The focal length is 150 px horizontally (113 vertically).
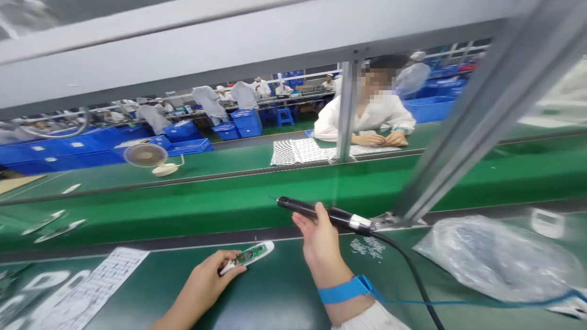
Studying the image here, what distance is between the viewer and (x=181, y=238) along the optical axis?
41.3 cm

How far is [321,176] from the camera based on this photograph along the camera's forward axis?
0.605 metres

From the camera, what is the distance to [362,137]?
0.739m

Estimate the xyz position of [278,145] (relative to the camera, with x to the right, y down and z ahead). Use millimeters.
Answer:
(-91, -154, 874)

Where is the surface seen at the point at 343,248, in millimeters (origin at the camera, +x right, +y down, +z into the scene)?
(111, 249, 350)

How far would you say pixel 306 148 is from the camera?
826 millimetres

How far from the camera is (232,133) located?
3271mm

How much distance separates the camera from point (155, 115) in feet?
10.971

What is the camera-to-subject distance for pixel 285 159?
720 millimetres

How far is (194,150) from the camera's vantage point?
2.049 metres

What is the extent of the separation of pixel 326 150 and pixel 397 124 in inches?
17.06

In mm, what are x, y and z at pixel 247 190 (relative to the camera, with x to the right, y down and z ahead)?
(-178, 132, 555)

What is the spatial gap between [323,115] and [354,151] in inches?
14.39

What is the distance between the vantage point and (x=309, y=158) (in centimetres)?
72.3
